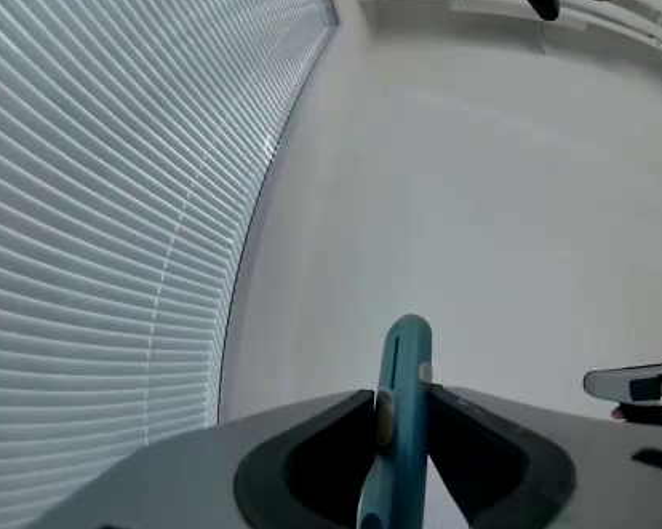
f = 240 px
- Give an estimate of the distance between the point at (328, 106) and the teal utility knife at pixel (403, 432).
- Straight line: 104 centimeters.
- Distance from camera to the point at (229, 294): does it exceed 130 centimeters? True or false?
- false
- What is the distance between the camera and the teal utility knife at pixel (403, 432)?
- The depth is 9 centimeters.
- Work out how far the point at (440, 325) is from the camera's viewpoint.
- 60 centimeters from the camera.
